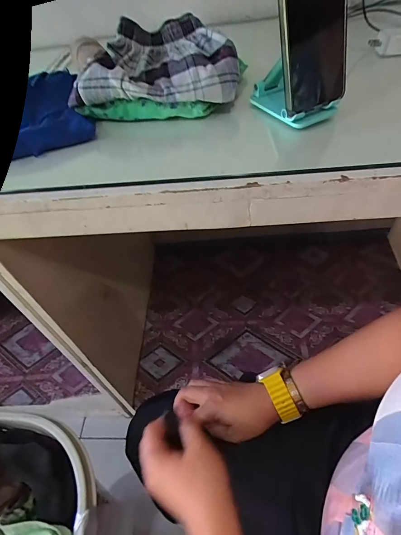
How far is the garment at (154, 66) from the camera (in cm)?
43.3
